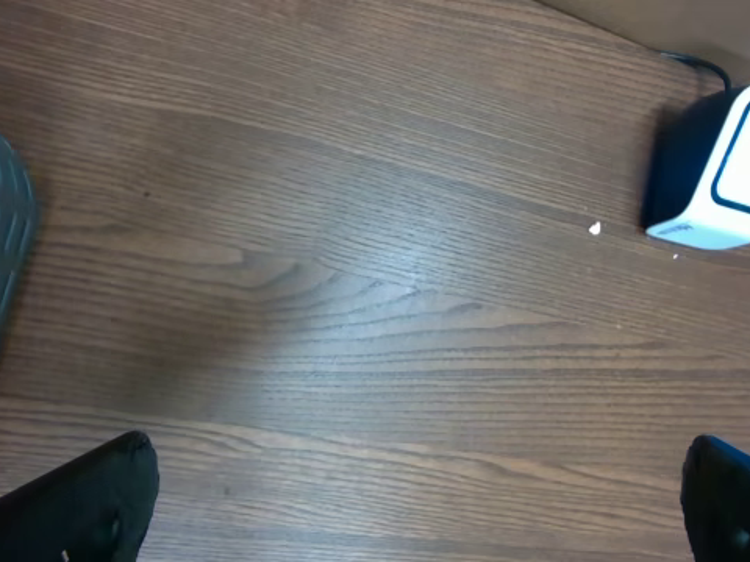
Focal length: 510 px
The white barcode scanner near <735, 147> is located forty centimetres from the end effector's fingertips.
